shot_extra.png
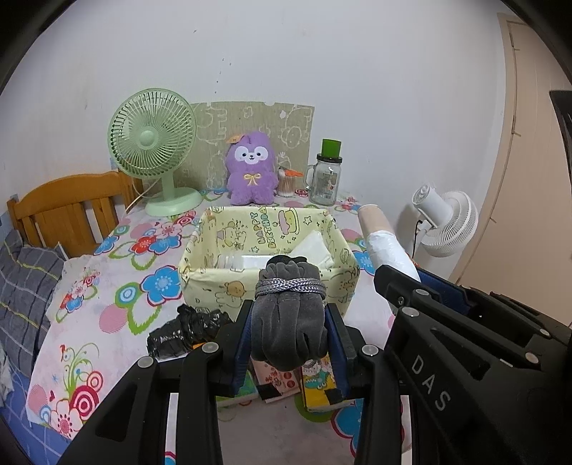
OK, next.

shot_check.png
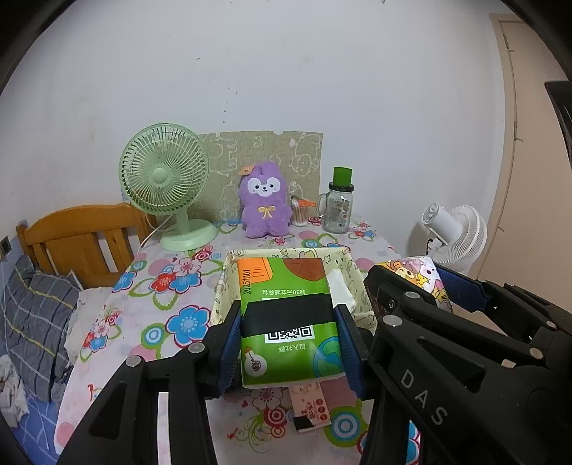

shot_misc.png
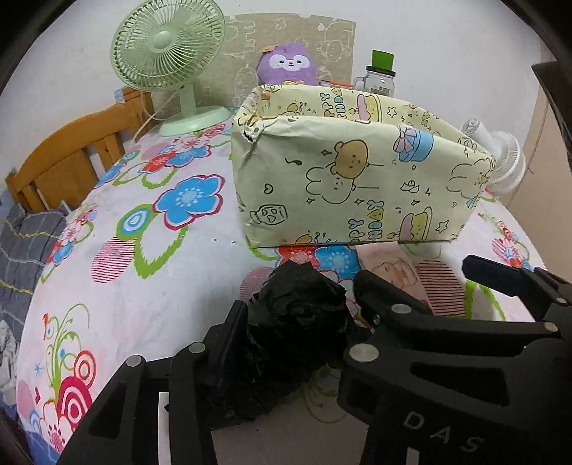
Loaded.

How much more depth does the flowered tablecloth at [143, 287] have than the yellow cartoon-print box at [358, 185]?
22 mm
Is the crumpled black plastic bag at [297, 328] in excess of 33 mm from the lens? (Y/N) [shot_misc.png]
Y
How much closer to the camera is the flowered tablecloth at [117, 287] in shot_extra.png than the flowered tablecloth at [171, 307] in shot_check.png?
70 mm
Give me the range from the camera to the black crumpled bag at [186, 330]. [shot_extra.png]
215 mm
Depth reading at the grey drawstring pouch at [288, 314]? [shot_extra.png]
101 mm
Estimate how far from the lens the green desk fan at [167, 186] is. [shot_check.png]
410 mm
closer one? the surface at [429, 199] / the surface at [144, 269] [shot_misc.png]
the surface at [429, 199]
